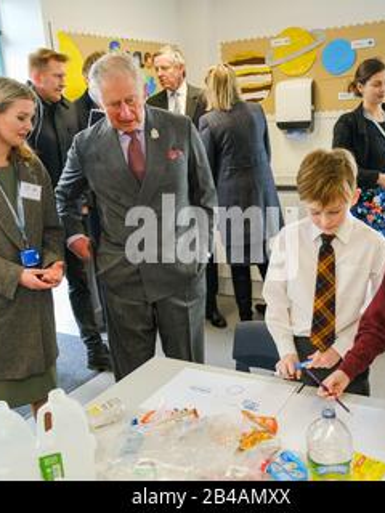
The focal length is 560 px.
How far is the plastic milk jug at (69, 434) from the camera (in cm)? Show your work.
Edge pixels: (58, 388), (58, 480)
Physical size: about 17.2 cm
Size in pixels = 480 - 388 = 92 px
Distance from the camera = focal length * physical size / size in pixels = 560 * 17.2 / 92 = 104.7 cm
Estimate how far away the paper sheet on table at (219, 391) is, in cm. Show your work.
Edge pixels: (159, 388), (288, 402)
Physical size: about 33.1 cm
Size in pixels = sqrt((288 - 159)^2 + (402 - 388)^2) = 130 px
Distance from the camera = focal length * physical size / size in pixels = 560 * 33.1 / 130 = 142.6 cm
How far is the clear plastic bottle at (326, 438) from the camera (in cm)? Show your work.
Edge pixels: (329, 406), (329, 479)
Physical size: about 14.4 cm
Size in pixels = 479 - 406 = 73 px
Distance from the camera = focal length * physical size / size in pixels = 560 * 14.4 / 73 = 110.5 cm
